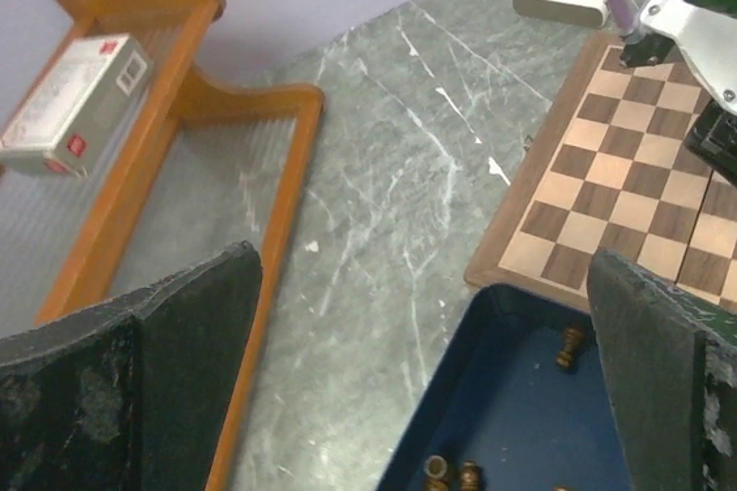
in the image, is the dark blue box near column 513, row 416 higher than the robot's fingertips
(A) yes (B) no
(B) no

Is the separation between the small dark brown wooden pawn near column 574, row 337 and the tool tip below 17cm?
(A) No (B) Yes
(A) No

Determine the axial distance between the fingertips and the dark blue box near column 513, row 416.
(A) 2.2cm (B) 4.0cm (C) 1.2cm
(B) 4.0cm

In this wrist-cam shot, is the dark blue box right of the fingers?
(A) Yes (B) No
(A) Yes

